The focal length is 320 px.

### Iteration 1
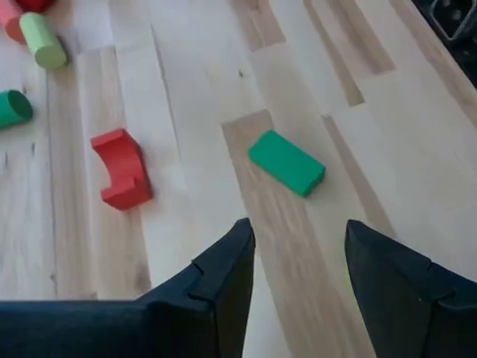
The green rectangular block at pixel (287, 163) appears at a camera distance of 26.3 cm.
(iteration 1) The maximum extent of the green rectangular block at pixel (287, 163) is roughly 6.4 cm.

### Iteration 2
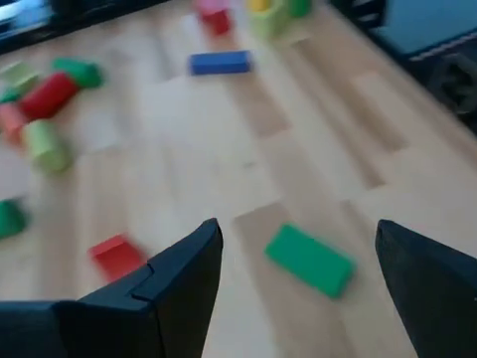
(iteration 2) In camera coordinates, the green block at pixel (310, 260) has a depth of 23.1 cm.
